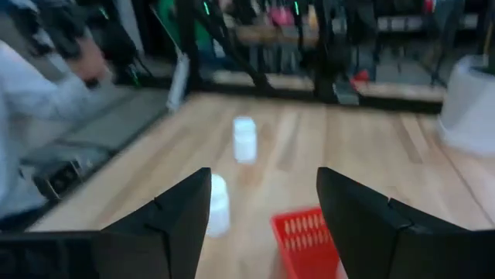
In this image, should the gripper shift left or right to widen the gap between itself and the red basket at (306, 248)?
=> left
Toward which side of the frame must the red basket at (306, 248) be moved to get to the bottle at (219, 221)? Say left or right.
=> left
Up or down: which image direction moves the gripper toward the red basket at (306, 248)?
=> down
